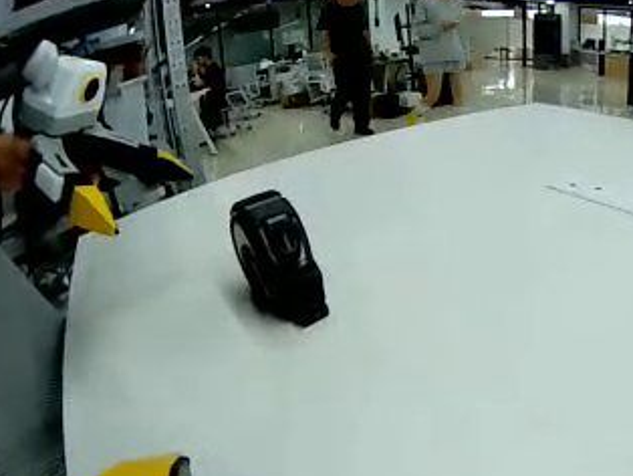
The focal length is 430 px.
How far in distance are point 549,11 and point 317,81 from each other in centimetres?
352.1

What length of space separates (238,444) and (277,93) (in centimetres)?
606.5

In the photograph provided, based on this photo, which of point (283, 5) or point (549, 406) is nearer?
point (549, 406)

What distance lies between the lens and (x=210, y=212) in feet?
1.943

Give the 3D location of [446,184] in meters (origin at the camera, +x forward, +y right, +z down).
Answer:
(0.535, 0.167, -0.071)

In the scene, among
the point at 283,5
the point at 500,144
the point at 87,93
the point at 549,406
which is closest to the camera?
the point at 549,406

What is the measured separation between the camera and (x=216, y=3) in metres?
5.825

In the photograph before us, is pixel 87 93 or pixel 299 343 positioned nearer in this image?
pixel 299 343

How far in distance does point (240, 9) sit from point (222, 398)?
22.441 feet

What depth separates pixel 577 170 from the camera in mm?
523

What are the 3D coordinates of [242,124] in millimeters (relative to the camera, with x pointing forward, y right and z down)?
(5369, -1002, -1450)

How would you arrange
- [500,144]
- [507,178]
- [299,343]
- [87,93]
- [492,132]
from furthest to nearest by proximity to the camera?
[492,132], [500,144], [507,178], [87,93], [299,343]

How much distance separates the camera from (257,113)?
5.725 m

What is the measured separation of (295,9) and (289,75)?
1295 mm

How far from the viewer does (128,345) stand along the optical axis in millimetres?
338

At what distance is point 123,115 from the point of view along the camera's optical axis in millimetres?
1255

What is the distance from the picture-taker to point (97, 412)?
0.269m

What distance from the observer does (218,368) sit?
29.3 cm

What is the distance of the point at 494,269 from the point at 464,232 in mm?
75

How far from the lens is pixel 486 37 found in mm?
5276

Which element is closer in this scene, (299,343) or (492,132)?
(299,343)

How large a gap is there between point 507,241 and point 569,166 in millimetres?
279

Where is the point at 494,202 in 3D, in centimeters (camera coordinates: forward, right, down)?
(46.0, 20.4, -4.3)
